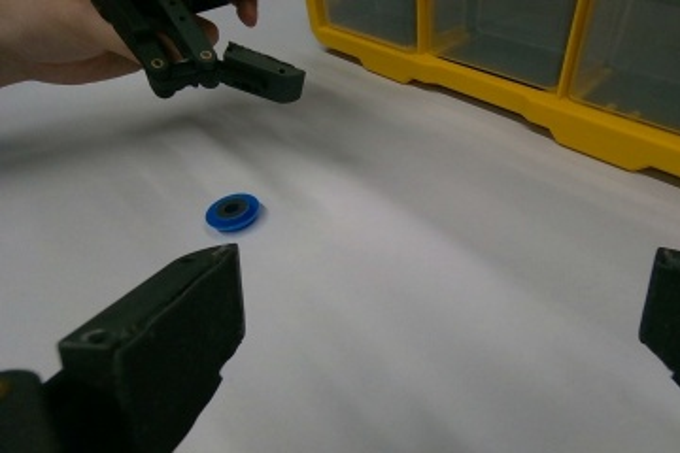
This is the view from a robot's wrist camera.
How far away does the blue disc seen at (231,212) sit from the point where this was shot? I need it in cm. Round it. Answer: Around 23cm.
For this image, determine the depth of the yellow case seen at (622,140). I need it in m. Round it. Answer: Around 0.24m.
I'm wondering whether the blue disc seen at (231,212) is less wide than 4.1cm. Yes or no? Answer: Yes.
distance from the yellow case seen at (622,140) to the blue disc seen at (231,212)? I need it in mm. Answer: Around 228mm.
